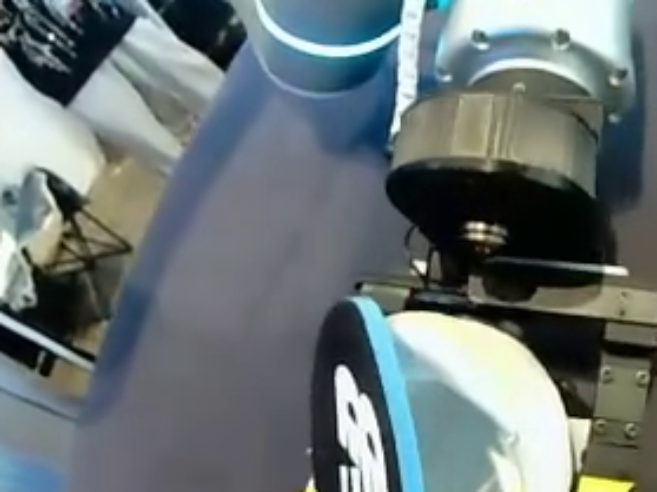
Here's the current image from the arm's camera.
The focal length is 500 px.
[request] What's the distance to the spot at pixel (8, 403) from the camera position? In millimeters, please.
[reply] 614 millimeters
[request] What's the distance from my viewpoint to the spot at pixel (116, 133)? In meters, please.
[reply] 1.556 meters
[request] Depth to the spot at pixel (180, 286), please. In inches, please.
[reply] 16.2 inches
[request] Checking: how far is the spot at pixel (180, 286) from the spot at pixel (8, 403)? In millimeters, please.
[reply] 460 millimeters
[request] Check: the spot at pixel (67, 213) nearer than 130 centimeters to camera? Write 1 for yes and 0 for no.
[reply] 0
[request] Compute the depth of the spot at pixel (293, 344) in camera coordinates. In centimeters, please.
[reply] 30.8 centimeters
